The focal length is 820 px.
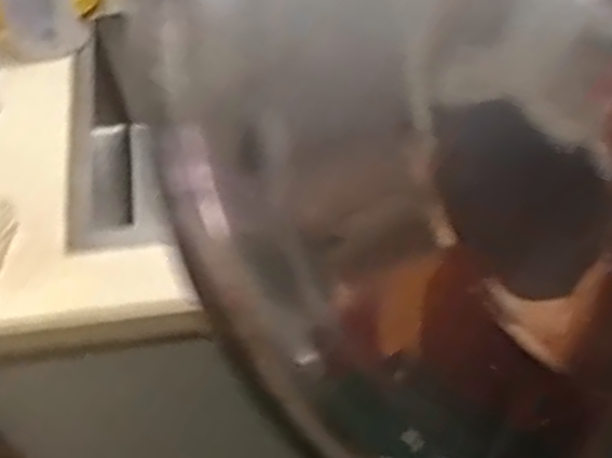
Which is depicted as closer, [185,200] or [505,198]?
[185,200]

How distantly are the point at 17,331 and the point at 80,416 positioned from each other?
0.528 m

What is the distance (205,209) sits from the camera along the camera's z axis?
13.79 inches

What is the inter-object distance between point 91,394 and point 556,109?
924 mm

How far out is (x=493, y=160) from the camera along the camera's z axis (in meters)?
0.517

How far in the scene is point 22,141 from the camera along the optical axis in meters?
1.272

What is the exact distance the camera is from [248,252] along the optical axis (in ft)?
1.179

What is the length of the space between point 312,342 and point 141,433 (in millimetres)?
1030

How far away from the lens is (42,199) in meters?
1.284

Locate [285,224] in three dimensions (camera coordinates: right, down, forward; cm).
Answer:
(-0.9, -0.2, 36.1)

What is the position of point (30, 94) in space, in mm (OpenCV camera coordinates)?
(-422, -207, 1248)

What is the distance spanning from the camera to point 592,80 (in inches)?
24.17

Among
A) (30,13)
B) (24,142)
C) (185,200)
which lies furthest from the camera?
(24,142)

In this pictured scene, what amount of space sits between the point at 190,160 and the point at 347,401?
0.462 feet

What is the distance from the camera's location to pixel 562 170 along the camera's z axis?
0.511 m

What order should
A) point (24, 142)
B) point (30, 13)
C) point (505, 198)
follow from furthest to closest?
1. point (24, 142)
2. point (30, 13)
3. point (505, 198)

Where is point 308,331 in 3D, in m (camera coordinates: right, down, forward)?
(0.001, 0.048, 0.381)

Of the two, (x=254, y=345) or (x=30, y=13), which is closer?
(x=254, y=345)

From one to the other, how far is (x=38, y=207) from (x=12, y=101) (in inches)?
6.60

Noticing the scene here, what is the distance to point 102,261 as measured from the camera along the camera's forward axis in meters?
0.846

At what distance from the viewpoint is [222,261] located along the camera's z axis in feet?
1.178

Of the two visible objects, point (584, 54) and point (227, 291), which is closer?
point (227, 291)

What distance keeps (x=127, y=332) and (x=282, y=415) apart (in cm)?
50.1
